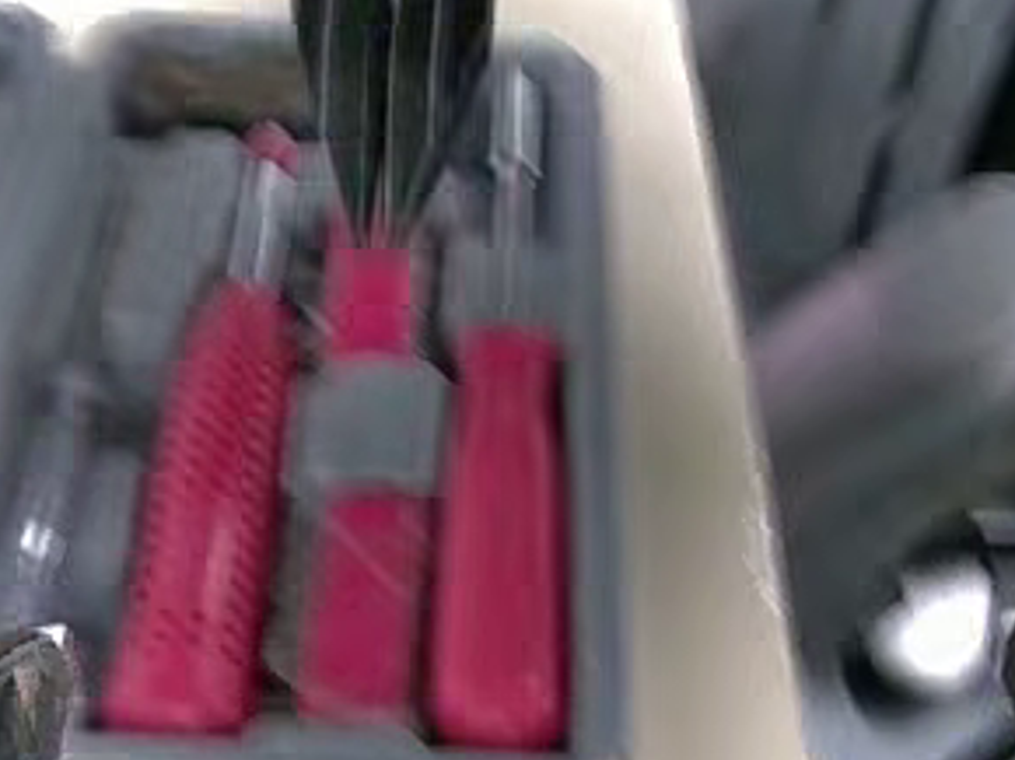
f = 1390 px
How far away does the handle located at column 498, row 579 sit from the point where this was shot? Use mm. 227 millimetres
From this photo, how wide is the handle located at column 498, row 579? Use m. 0.021 metres
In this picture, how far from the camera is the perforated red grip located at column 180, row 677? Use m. 0.210 metres
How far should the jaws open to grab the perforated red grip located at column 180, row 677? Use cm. 2.2 centimetres
